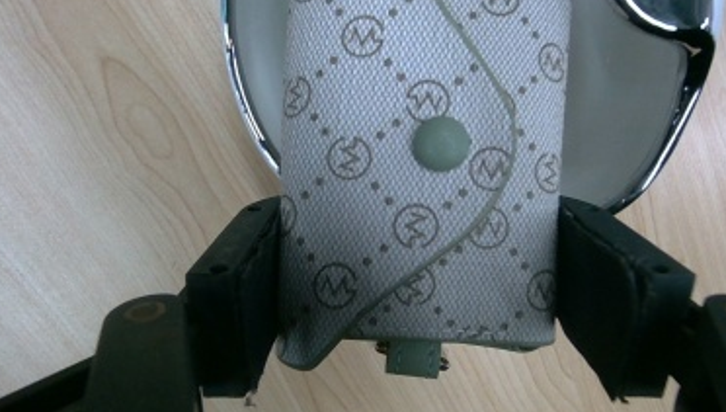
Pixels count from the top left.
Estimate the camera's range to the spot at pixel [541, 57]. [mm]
79 mm
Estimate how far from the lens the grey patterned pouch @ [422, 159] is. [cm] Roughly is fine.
8 cm
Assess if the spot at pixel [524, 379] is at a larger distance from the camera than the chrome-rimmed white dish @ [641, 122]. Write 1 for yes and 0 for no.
1
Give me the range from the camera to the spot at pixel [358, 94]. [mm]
78 mm
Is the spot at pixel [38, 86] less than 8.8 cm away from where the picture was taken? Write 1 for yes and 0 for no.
0
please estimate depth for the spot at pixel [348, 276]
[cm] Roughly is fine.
8 cm
